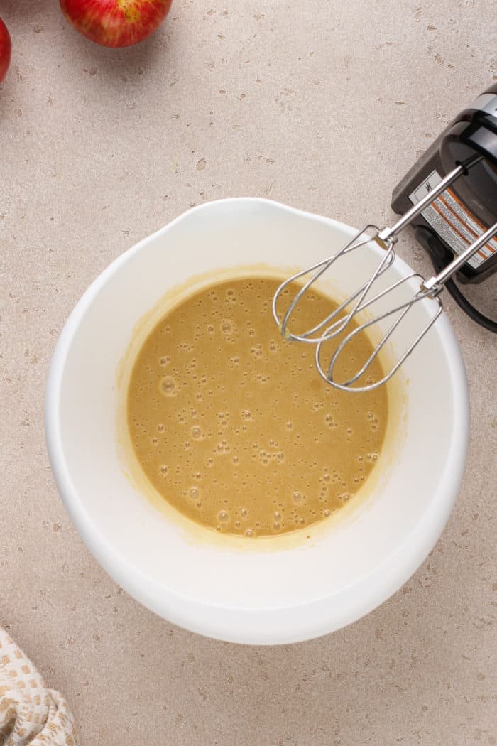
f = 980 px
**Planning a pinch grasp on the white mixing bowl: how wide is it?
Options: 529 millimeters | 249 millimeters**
249 millimeters

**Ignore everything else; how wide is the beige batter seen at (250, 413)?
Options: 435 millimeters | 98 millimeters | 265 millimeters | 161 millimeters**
161 millimeters

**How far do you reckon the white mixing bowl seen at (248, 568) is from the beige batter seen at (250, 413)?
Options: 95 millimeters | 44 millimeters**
95 millimeters

